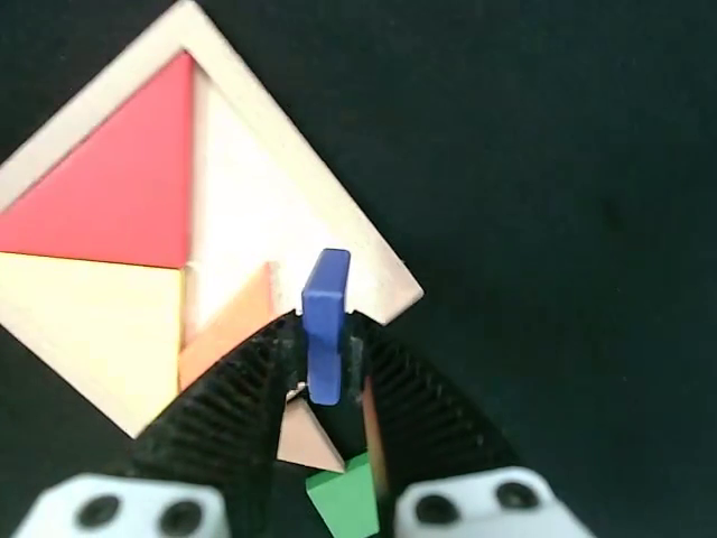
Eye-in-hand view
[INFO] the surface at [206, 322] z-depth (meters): 0.19
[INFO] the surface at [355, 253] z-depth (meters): 0.19
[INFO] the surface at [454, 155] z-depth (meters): 0.19
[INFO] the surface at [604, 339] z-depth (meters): 0.21
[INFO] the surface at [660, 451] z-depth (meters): 0.23
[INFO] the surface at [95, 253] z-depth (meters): 0.17
